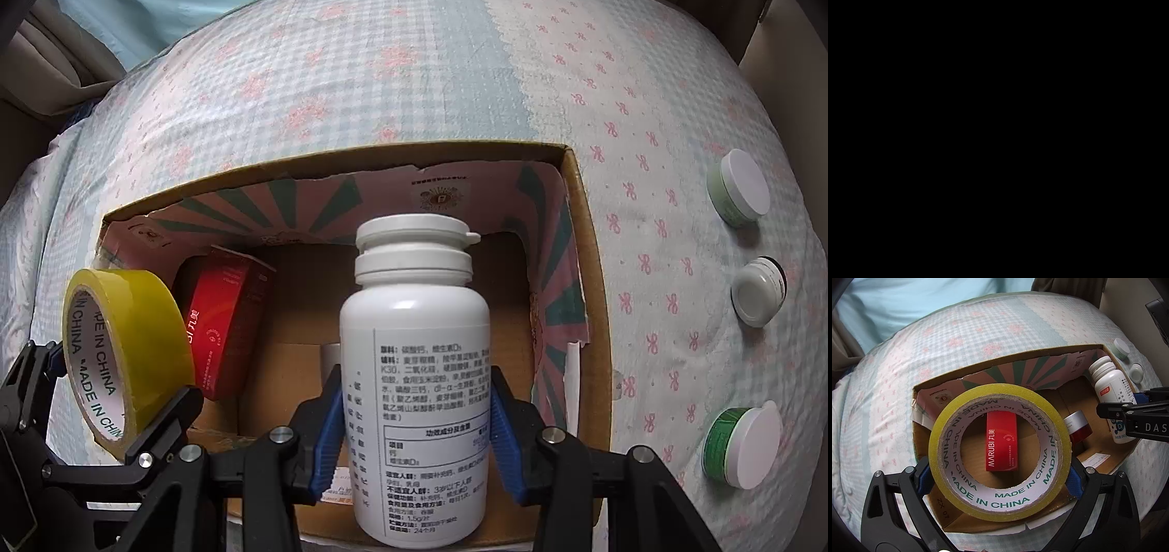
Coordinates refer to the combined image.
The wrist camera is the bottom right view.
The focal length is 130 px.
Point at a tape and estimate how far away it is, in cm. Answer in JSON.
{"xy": [999, 452], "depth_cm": 15.7}
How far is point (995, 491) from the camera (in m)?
0.09
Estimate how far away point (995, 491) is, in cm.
9.2
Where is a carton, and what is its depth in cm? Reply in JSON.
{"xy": [1002, 441], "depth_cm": 16.2}
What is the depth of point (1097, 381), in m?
0.12
